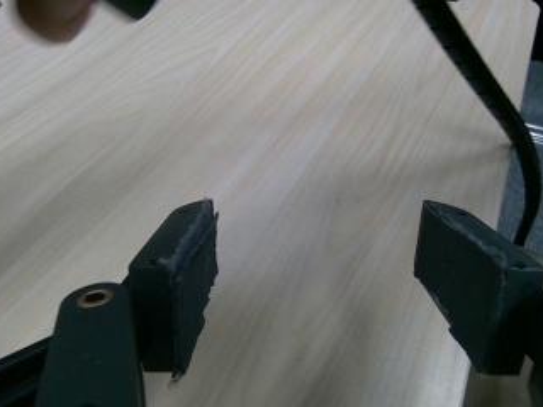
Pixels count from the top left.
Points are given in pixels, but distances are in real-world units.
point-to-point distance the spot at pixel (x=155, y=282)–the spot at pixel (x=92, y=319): 0.5 inches
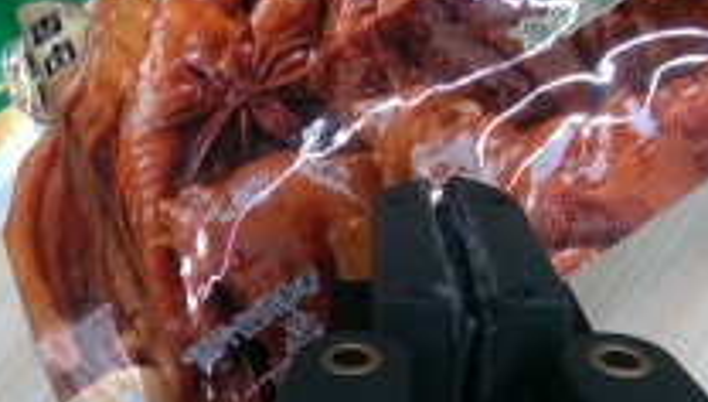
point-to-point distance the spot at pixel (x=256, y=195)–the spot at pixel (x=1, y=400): 2.2 inches
